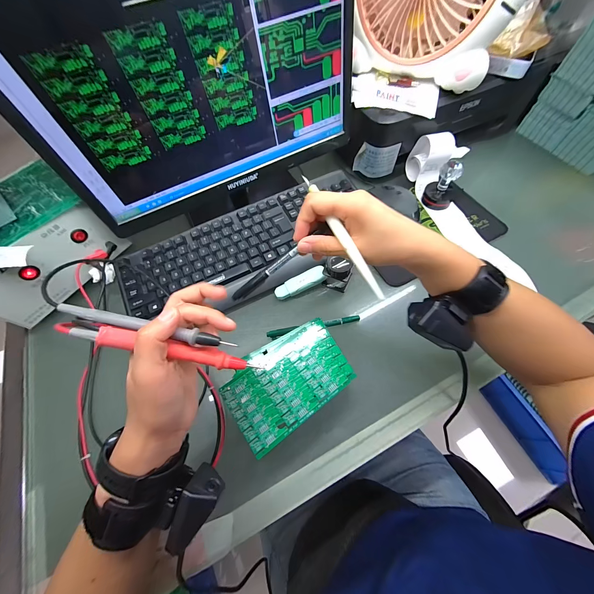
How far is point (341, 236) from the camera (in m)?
0.234
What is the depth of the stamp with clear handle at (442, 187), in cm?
44.7
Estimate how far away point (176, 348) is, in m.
0.192
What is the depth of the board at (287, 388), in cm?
30.1
